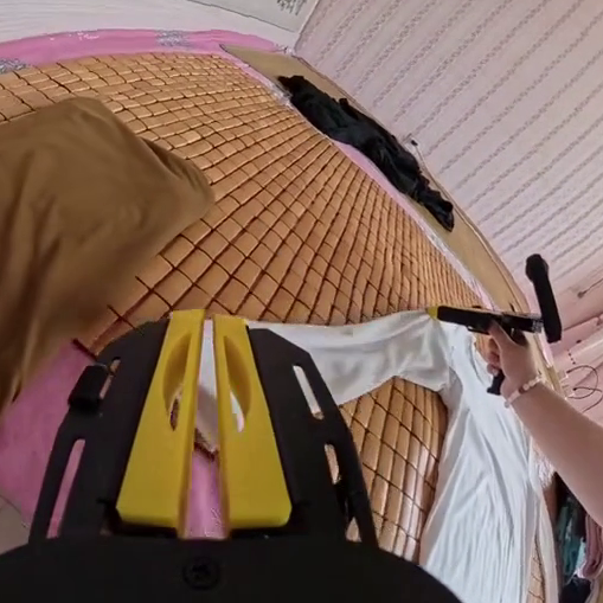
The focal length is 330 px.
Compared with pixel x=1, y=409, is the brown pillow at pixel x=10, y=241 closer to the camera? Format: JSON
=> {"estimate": false}
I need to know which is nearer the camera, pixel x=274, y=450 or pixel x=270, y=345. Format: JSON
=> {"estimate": "pixel x=274, y=450"}
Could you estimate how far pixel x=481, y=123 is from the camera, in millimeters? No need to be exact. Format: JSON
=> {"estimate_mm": 1517}
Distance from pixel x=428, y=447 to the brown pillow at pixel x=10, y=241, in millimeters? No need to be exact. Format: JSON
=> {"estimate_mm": 506}
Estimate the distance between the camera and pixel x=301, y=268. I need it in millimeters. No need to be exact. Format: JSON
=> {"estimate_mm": 427}
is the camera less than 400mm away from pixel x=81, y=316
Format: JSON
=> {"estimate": true}
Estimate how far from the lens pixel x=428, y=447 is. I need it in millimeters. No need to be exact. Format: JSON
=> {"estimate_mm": 409}
